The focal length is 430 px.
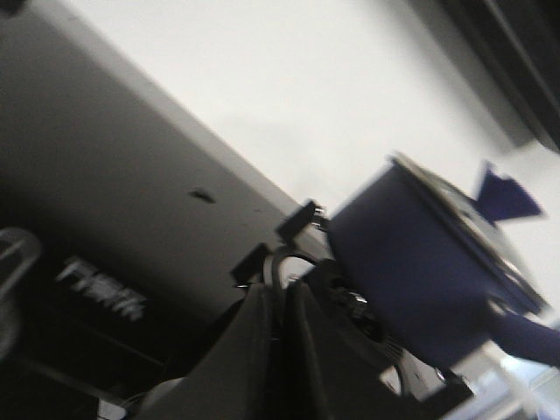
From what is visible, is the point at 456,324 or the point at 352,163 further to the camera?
the point at 352,163

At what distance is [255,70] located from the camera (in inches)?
21.32

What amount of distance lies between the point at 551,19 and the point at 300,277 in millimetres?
449

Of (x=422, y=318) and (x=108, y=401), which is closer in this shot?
(x=108, y=401)

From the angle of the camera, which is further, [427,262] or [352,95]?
[352,95]

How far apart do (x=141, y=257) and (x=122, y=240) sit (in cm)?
1.6

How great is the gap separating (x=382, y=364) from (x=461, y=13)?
1.258 feet

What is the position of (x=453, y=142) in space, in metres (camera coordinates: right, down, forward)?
(0.249, -0.073, 0.625)

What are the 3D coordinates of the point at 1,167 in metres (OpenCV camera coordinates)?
(-0.154, -0.014, 0.240)

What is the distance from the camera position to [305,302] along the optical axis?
0.093m

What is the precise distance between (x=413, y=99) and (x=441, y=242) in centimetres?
34.3

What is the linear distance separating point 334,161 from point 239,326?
1.779 feet

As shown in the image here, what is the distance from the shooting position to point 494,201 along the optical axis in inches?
13.29

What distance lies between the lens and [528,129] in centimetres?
63.2

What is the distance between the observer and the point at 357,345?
32.8 cm

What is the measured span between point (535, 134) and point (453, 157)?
0.355ft

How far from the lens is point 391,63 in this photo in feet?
1.839

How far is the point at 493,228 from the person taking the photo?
348mm

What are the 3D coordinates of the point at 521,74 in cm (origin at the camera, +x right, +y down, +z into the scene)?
(28.6, -14.0, 51.7)

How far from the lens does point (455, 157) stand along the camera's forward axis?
636 mm

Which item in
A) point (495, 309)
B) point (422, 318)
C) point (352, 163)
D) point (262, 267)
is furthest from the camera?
point (352, 163)

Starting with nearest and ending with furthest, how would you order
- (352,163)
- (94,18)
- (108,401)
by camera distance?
(108,401) → (94,18) → (352,163)

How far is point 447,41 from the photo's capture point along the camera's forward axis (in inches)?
21.94
